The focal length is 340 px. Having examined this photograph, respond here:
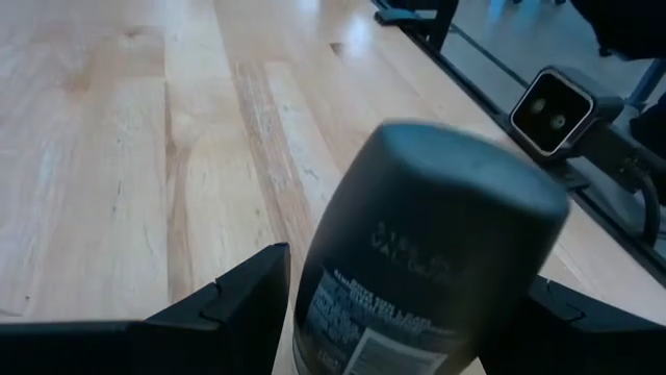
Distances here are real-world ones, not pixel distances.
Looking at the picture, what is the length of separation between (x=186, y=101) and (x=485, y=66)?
2.61 meters

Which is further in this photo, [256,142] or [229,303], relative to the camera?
[256,142]

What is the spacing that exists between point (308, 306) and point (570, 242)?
17.1cm

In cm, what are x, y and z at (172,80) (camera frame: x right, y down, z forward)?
(-11.8, -7.9, 24.1)

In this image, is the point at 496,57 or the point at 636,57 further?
the point at 496,57

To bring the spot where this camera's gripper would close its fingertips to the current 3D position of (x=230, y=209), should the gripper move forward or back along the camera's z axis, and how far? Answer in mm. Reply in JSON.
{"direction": "forward", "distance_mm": 59}

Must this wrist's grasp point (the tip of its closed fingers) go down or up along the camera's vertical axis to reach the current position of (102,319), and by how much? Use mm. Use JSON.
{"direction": "down", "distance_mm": 29}

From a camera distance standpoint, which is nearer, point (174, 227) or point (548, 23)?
point (174, 227)

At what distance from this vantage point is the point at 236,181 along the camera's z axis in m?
0.18

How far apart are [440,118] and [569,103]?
0.265 feet

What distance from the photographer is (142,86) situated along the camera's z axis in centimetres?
23.1

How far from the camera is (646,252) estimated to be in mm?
181

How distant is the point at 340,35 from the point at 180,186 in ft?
0.76

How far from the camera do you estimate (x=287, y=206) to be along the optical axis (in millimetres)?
175

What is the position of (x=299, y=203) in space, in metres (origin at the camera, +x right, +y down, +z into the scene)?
(-0.019, 0.007, 0.177)

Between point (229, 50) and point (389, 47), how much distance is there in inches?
5.90

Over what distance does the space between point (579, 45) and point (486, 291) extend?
146.97 inches

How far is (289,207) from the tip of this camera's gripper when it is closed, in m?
0.07

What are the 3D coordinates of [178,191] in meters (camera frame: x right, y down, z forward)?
(-0.081, 0.000, 0.173)

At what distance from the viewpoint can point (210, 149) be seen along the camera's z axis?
198 mm

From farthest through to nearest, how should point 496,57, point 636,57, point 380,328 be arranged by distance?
point 496,57
point 636,57
point 380,328

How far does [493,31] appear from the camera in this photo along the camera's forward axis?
2878mm

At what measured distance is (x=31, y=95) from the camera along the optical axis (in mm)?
210

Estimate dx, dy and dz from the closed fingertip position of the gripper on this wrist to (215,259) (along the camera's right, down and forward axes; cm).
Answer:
(-6.3, 1.1, 3.9)

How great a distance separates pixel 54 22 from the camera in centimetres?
27.7

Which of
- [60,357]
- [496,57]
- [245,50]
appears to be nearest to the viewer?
[60,357]

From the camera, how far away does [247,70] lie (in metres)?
0.26
